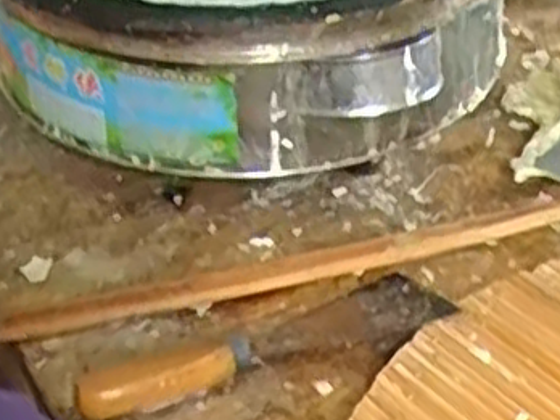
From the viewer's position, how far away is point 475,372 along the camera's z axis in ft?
1.714

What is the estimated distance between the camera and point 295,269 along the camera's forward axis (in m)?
0.617

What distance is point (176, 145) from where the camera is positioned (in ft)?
2.130

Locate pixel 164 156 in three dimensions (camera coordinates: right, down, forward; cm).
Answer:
(-7.3, -3.4, 65.6)

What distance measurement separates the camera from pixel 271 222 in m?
0.661

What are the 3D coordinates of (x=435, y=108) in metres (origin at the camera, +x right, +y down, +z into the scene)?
(0.104, -0.068, 0.689)

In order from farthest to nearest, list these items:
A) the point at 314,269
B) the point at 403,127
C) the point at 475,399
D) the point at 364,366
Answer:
the point at 403,127 → the point at 314,269 → the point at 364,366 → the point at 475,399

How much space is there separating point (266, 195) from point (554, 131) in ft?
0.682

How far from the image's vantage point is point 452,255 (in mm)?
623

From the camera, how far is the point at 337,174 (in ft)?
2.305

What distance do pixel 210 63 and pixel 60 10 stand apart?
0.309 feet

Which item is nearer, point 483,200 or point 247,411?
point 247,411

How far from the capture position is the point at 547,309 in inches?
21.99

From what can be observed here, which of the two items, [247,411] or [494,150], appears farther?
[494,150]

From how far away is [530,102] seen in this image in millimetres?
770

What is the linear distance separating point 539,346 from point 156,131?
0.870 feet

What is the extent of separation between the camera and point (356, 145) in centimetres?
66.9

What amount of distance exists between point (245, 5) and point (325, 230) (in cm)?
15.4

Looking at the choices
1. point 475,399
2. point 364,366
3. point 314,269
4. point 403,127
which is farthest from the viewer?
point 403,127

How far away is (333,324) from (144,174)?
18.2 centimetres

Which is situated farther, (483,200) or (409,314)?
(483,200)

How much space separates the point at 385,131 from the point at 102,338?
0.228 metres

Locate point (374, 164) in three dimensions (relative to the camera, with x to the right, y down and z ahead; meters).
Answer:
(0.064, -0.031, 0.699)
